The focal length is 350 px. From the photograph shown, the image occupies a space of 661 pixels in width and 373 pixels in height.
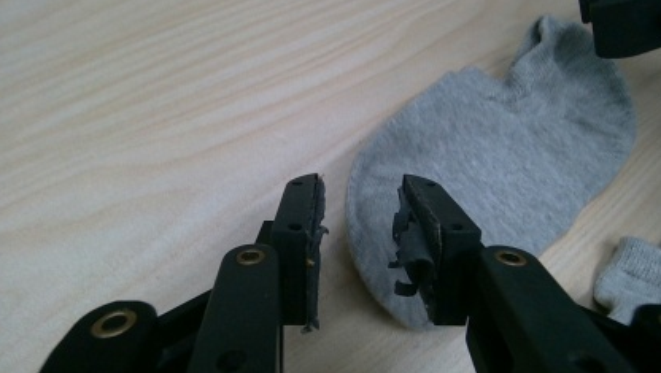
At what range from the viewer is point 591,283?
126 mm

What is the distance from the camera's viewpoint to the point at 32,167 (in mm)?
120

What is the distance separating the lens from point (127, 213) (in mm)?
117

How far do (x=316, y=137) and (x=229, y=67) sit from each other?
0.053 metres

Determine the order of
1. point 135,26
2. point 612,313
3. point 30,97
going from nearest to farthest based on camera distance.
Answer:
1. point 612,313
2. point 30,97
3. point 135,26

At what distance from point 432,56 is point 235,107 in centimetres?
10.1

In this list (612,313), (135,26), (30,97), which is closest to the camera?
(612,313)

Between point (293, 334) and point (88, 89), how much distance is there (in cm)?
12.5

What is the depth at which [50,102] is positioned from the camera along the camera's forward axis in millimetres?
133

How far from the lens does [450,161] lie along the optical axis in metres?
0.124

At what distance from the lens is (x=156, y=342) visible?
0.198 ft

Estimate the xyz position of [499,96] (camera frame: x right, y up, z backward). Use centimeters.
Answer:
(7.3, 3.9, -14.9)

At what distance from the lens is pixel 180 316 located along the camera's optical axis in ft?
0.213

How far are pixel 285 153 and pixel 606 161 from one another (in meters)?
0.137

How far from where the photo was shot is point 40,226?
112 mm

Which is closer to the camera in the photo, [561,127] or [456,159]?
[456,159]

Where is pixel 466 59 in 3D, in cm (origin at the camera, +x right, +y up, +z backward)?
(6.9, 6.5, -17.5)

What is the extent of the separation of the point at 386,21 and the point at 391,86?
4.6cm

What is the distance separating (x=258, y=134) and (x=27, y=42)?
10.8cm

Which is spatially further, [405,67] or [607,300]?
[405,67]

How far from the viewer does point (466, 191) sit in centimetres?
11.8

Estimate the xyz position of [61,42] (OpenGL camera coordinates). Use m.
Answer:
(-0.116, 0.063, -0.147)
